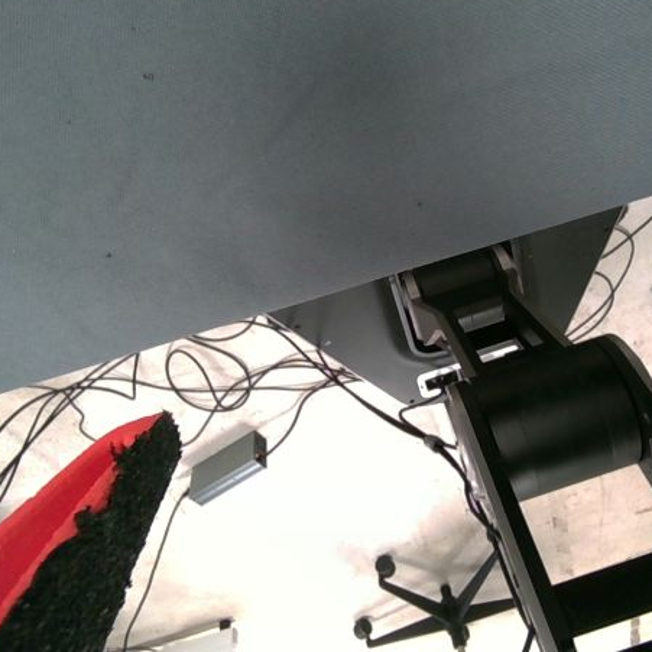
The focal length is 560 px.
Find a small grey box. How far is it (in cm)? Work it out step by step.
Location: (242, 460)
Opposite edges: (189, 490), (265, 445)
Span in pixels = sqrt((265 - 189)^2 + (490 - 445)^2) = 88 px
True span ≈ 22.8 cm
Depth = focal length * true span / span in pixels = 560 * 22.8 / 88 = 145.1 cm
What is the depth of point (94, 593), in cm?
7.1
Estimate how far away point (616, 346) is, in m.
0.508
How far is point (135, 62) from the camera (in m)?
0.158
